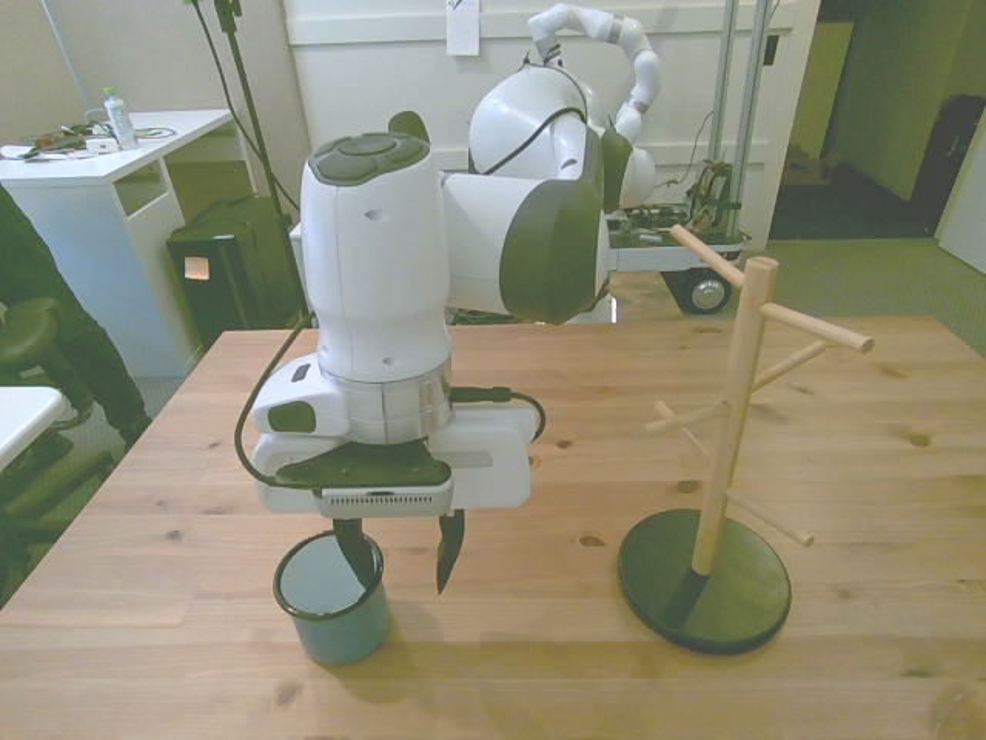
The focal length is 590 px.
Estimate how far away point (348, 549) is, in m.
0.469
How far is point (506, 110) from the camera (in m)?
0.553
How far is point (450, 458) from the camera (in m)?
0.423
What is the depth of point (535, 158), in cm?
54.3
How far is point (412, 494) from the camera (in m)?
0.434
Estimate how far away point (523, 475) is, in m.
0.428
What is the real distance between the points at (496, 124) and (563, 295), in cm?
25.5
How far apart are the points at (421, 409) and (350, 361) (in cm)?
5.5
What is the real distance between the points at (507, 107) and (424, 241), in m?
0.283
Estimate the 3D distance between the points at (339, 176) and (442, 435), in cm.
18.1
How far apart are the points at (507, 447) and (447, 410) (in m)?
0.050
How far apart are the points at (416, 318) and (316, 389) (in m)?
0.083
